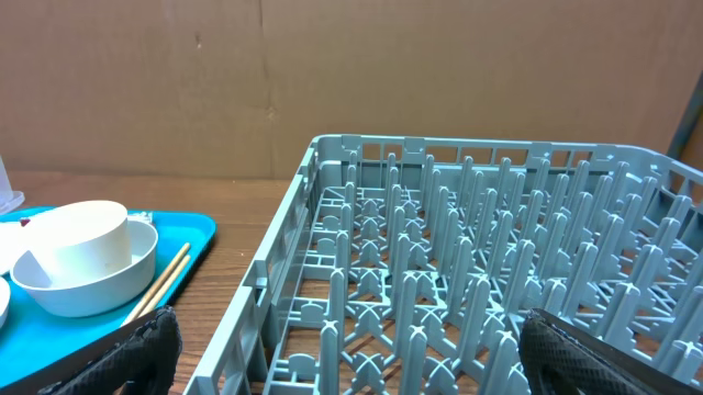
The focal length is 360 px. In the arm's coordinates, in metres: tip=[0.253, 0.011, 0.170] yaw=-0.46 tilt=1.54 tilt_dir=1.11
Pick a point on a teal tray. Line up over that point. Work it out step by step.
Teal tray: at (42, 336)
Going straight down, the gripper lands: below the picture
Gap right in the picture ≈ -0.268 m
Gap up in the picture ≈ 0.153 m
Picture right, in the arm's axes = (cos(yaw), sin(yaw)) = (cos(-0.46), sin(-0.46)) = (0.896, -0.444)
Picture up, in the arm's axes = (-sin(yaw), cos(yaw)) = (0.444, 0.896)
Move = gap right × picture right + gap up × picture up = -0.268 × (0.896, -0.444) + 0.153 × (0.444, 0.896) = (-0.172, 0.256) m
Target = tip + move = (0.253, 0.011) + (-0.172, 0.256) = (0.081, 0.267) m
Distance to move = √((-0.172)² + 0.256²) = 0.308 m
Lined up already (within 0.02 m)? 0.308 ≥ 0.02, so no
